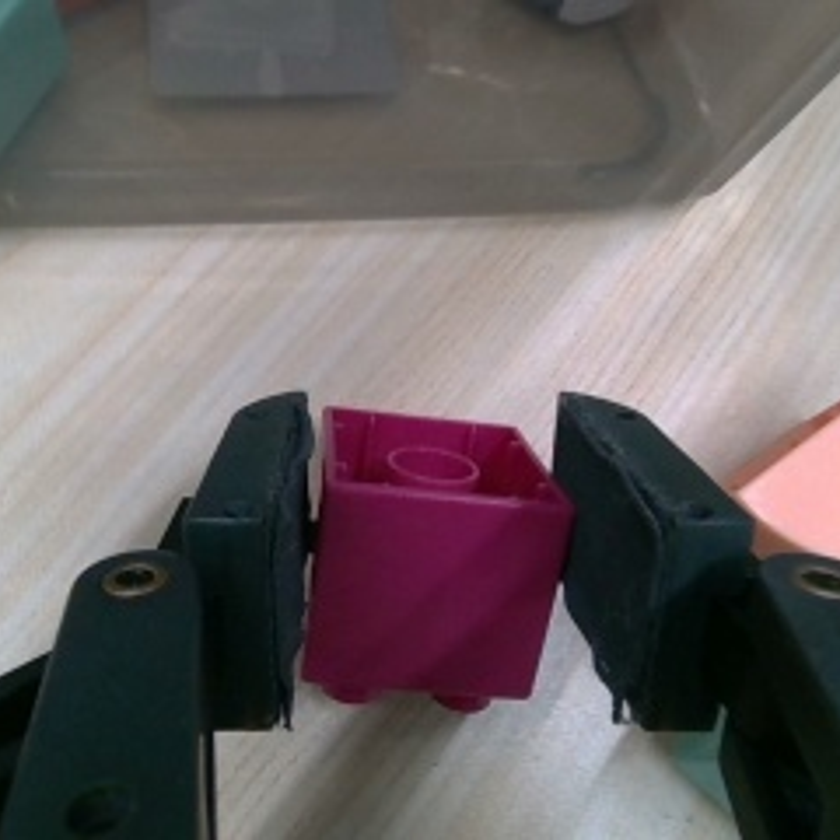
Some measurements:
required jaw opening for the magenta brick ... 29 mm.
